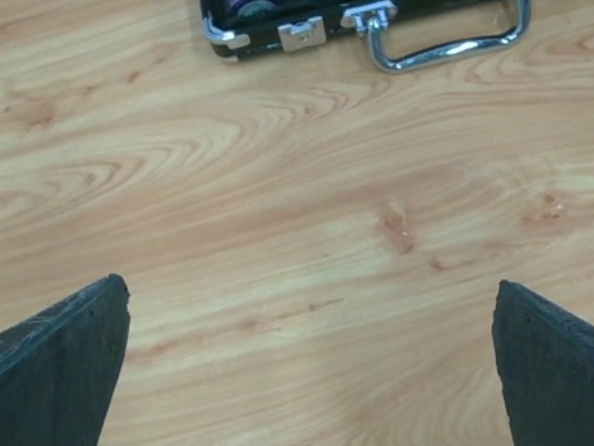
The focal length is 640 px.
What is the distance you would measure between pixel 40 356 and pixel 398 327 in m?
0.283

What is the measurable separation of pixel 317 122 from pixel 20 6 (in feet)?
0.809

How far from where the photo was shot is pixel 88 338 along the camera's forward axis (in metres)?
0.124

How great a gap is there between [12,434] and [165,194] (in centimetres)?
32.5

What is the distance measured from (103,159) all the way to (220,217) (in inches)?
3.63

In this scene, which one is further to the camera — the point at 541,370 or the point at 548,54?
the point at 548,54

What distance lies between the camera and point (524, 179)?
1.257 feet

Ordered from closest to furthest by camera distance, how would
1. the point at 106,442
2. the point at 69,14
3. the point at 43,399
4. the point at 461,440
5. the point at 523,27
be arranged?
the point at 43,399, the point at 461,440, the point at 106,442, the point at 523,27, the point at 69,14

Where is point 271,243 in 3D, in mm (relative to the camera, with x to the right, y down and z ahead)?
(-16, 12, 392)

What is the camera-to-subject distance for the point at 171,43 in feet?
1.472

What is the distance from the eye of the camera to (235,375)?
1.211 feet

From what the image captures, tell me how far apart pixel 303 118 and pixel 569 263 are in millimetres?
185

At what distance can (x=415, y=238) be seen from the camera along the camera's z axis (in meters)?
0.381

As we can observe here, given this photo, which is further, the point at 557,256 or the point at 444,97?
the point at 444,97

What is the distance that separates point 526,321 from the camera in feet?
0.410

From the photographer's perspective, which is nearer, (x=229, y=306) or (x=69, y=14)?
(x=229, y=306)

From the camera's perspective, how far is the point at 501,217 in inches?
14.86

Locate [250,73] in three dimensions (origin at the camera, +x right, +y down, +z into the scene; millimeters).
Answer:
(-31, -101, 433)

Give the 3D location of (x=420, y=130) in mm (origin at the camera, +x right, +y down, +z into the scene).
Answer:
(78, -59, 403)

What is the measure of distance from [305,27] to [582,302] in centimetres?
23.0

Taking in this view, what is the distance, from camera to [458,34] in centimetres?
42.1

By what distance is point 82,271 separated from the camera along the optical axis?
403 mm

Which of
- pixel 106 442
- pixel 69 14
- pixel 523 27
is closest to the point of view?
pixel 106 442
